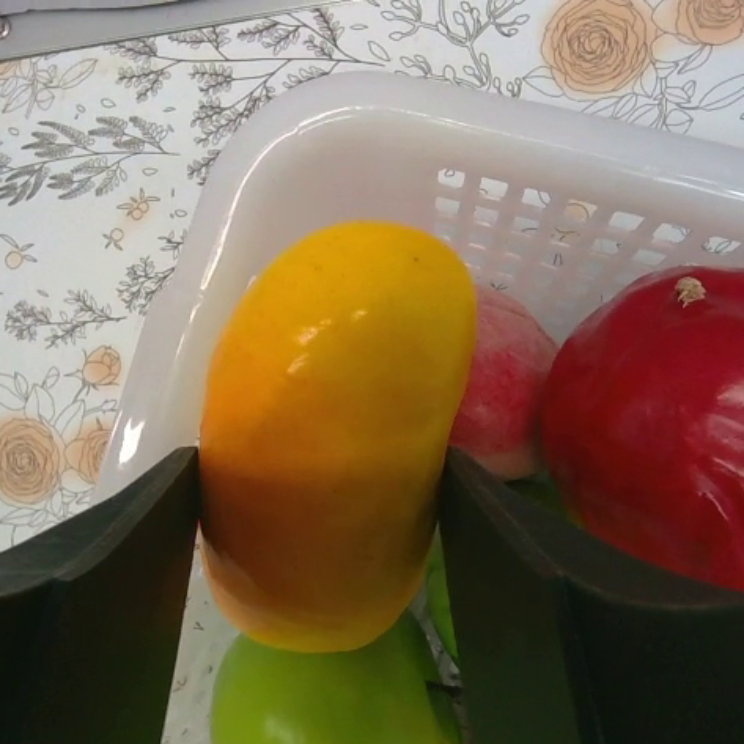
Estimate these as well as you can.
| required jaw opening for the yellow fruit near (342, 360) | 4.8 centimetres |
| distant one of the green apple near (365, 700), the yellow fruit near (342, 360) | the green apple |
| the white basket near (562, 205)/the red fruit near (688, 397) farther from lens | the white basket |
